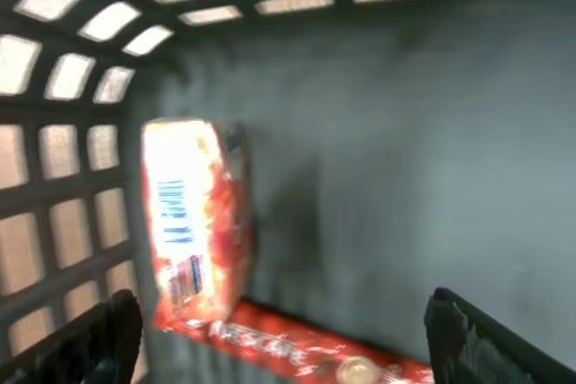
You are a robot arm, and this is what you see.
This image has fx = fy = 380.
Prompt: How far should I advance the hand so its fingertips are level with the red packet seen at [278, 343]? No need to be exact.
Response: around 2 inches

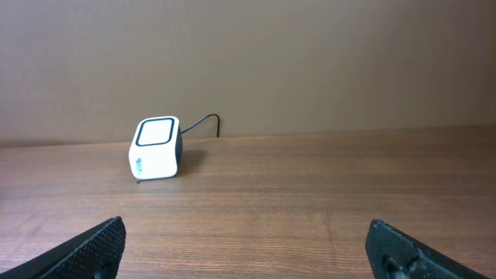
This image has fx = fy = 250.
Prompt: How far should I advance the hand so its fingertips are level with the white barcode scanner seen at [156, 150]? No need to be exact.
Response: around 14 inches

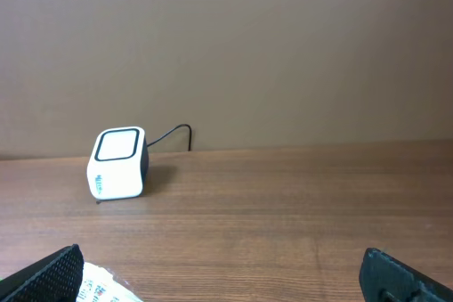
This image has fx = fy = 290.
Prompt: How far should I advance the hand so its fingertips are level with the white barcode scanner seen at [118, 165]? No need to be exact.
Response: around 14 inches

